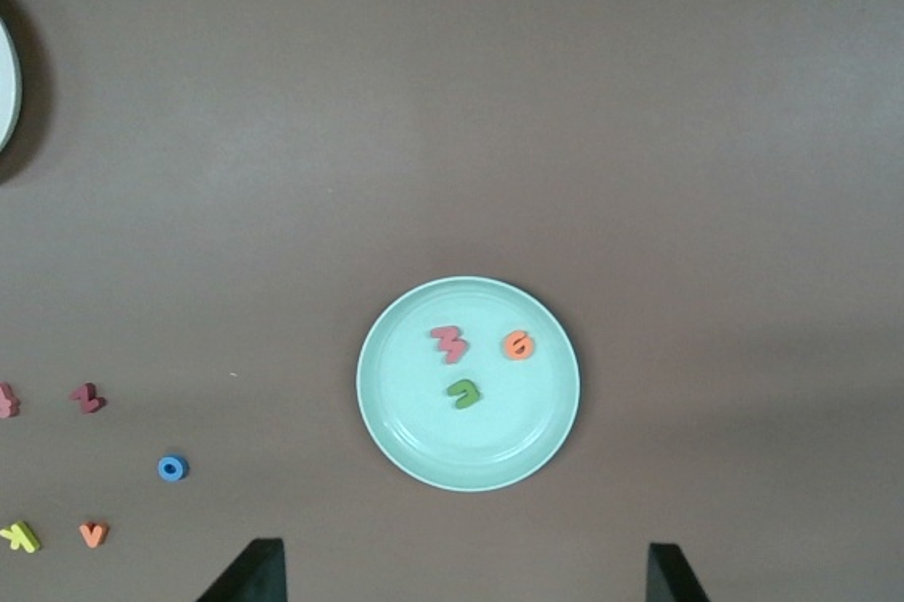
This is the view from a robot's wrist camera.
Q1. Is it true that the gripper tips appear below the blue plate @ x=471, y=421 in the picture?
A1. Yes.

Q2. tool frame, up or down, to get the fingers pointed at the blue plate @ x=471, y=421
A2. For pointing at the blue plate @ x=471, y=421, the required vertical shift in the gripper frame is down.

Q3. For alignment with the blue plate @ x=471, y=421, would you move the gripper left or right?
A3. To grasp the blue plate, the jaws have to slide left.

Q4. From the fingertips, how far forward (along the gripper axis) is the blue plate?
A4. The gripper's remaining advance to be level with the blue plate is 0.405 m.

